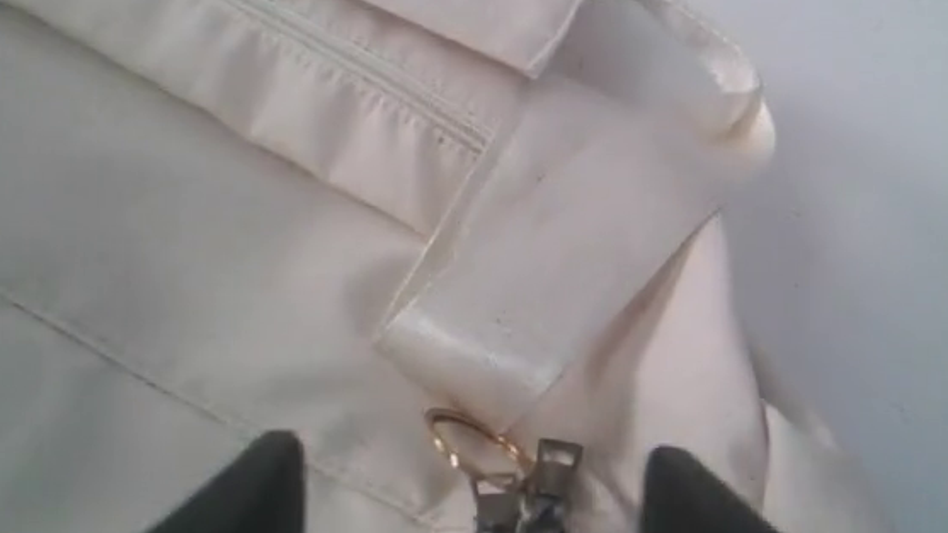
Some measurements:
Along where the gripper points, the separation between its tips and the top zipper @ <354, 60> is 16.5 cm.
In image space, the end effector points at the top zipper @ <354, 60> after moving up.
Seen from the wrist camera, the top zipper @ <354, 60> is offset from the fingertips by 3.4 cm to the left.
